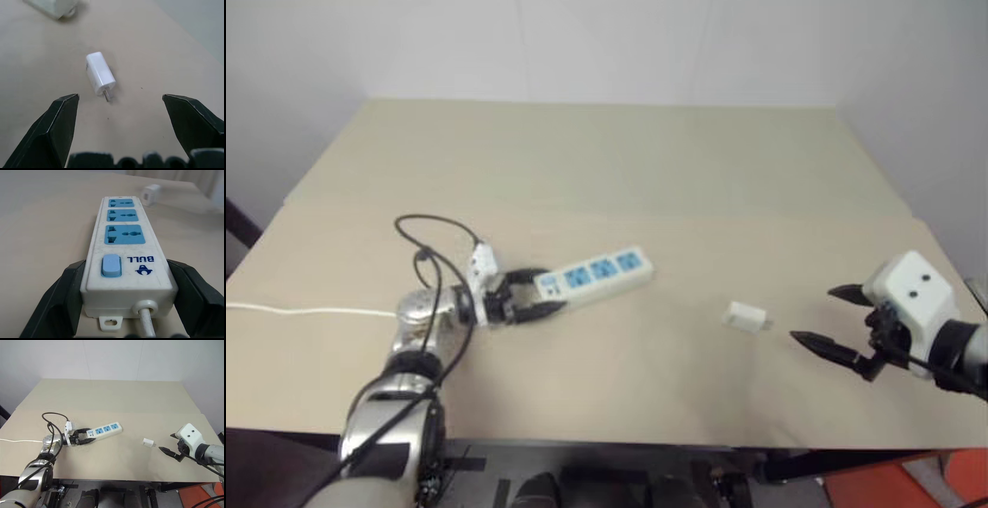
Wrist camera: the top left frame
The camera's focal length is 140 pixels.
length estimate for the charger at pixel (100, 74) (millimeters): 69
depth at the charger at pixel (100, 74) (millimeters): 176
